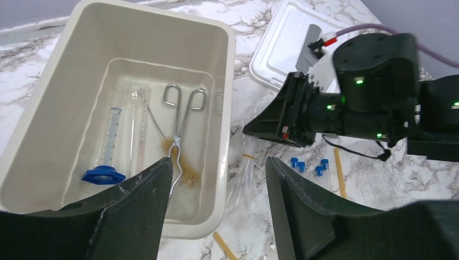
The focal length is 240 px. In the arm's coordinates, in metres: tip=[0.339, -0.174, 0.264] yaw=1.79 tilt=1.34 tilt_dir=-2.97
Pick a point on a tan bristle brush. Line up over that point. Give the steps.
Tan bristle brush: at (190, 177)
Where the gripper would land: (194, 213)
Gap right in the image ≈ -0.010 m
Gap up in the image ≈ 0.055 m
Image right, in the arm's axes = (cos(yaw), sin(yaw)) = (cos(1.79), sin(1.79)) = (-0.217, 0.976)
Image up, in the arm's axes = (-sin(yaw), cos(yaw)) = (-0.976, -0.217)
Move = gap right × image right + gap up × image up = -0.010 × (-0.217, 0.976) + 0.055 × (-0.976, -0.217) = (-0.052, -0.022) m
Goal = tip + move = (0.339, -0.174) + (-0.052, -0.022) = (0.287, -0.196) m
Distance to move = √((-0.052)² + (-0.022)²) = 0.056 m
Already lined up (within 0.02 m)? 0.056 ≥ 0.02, so no
